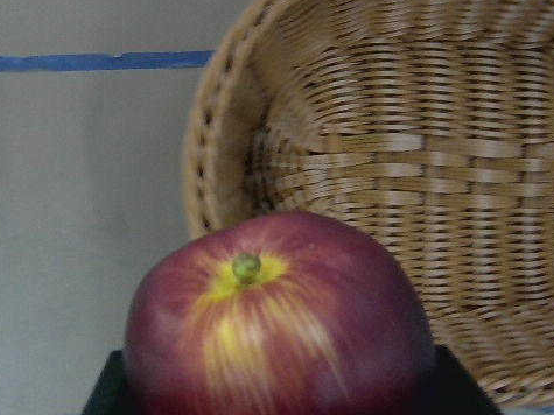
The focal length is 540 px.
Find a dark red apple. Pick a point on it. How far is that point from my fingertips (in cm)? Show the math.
Where the fingertips would meet: at (276, 369), depth: about 16.0 cm
Dark red apple: at (277, 335), depth: about 12.1 cm
Forward = object depth - fingertip depth = 12.1 - 16.0 = -3.9 cm
Right of the fingertips: about -0.3 cm
Down from the fingertips: about -2.2 cm
Distance = sqrt(forward^2 + right^2 + down^2) = sqrt((-3.9)^2 + (-0.3)^2 + (-2.2)^2) = 4.5 cm
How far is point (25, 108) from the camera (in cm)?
32.2
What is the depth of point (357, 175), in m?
0.326
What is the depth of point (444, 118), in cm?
33.0
